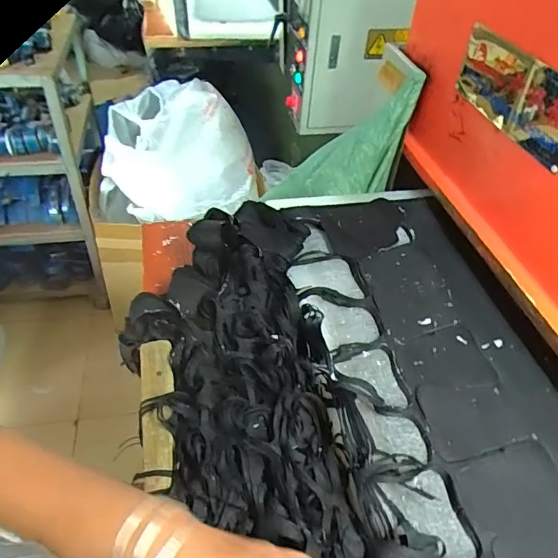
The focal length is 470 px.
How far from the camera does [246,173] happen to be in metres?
1.54

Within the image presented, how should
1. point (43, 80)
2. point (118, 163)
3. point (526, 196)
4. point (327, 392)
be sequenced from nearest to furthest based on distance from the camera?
1. point (327, 392)
2. point (526, 196)
3. point (43, 80)
4. point (118, 163)

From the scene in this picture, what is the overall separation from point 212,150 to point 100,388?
3.212 ft

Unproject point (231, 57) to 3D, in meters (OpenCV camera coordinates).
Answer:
(-0.166, -0.777, 1.642)

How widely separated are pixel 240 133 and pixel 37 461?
1459 millimetres

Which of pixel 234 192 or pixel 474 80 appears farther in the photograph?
pixel 234 192

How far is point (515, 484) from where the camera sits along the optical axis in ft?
1.69

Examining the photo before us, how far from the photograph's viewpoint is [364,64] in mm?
1265

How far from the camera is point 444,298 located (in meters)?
0.71

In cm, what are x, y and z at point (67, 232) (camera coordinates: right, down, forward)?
(-70.0, -15.3, 154.9)

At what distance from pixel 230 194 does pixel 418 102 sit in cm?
74.8

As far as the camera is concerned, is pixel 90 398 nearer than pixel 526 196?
No

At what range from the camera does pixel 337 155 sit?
3.083ft

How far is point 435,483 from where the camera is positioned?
0.52 m

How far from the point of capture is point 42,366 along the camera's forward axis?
5.743ft

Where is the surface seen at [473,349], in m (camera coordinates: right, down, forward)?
(0.269, 0.097, 0.648)

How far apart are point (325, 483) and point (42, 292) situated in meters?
1.48

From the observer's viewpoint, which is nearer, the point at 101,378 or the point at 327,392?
the point at 327,392

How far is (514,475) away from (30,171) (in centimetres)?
133.1

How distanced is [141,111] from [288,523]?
51.12 inches

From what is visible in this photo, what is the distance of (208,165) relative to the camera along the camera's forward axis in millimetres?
1450

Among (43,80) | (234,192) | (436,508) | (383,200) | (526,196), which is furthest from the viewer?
(234,192)

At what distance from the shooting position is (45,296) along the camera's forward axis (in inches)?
66.67
